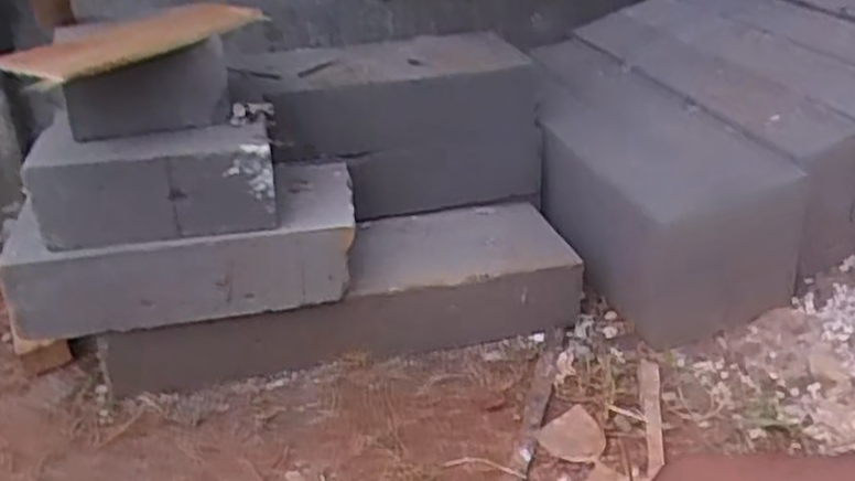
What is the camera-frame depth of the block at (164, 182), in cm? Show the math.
Edges: (22, 182), (270, 158)
True size across the line of sight: about 27.3 cm
Apparent size = sqrt((270 - 22)^2 + (182 - 158)^2) = 249 px
Focal length: about 810 px
Depth = focal length * true size / apparent size = 810 * 27.3 / 249 = 88.8 cm
